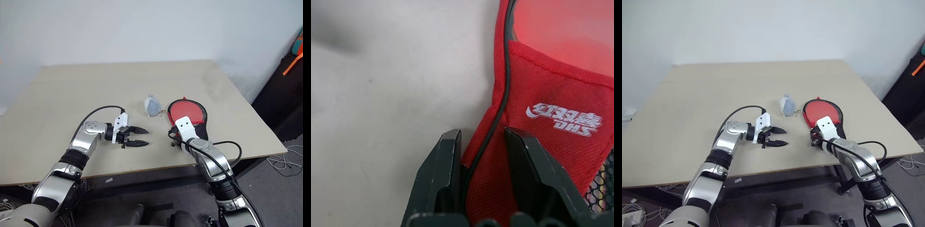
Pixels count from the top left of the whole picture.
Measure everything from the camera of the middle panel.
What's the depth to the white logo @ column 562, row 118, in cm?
approx. 10.2 centimetres
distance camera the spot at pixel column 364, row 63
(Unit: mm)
approx. 119 millimetres
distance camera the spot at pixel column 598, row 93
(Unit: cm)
approx. 10.8 centimetres
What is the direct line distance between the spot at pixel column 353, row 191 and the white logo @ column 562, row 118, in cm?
approx. 11.5 centimetres
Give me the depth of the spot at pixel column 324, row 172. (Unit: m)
approx. 0.093 metres
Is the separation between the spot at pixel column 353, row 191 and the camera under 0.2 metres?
yep
